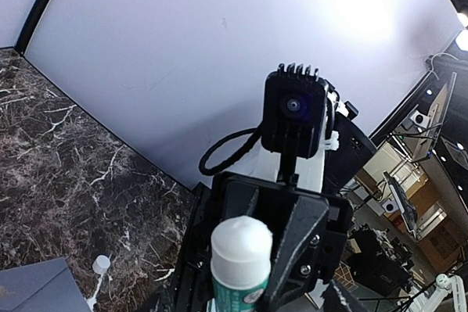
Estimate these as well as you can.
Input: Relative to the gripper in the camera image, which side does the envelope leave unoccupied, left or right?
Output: Right
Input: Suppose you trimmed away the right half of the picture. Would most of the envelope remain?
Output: Yes
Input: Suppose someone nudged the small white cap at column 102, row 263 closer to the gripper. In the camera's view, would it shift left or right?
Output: Right
